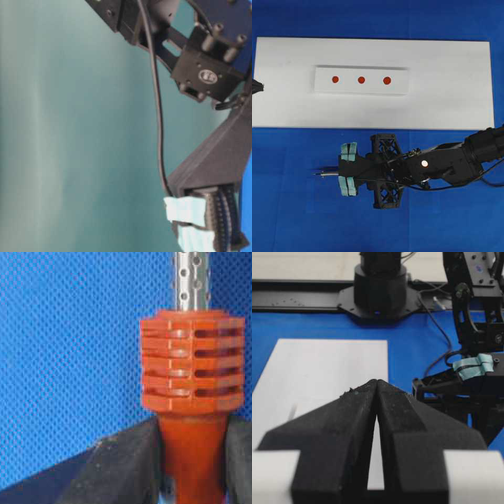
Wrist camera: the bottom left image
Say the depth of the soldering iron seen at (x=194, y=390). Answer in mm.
around 144 mm

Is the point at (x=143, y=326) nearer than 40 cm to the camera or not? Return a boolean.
true

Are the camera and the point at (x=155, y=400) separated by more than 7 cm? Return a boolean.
true

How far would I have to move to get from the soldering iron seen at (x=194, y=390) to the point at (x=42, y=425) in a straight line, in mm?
around 40 mm

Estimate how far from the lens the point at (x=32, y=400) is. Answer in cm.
around 15.9 cm

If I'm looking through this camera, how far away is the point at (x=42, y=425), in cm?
around 15.9 cm

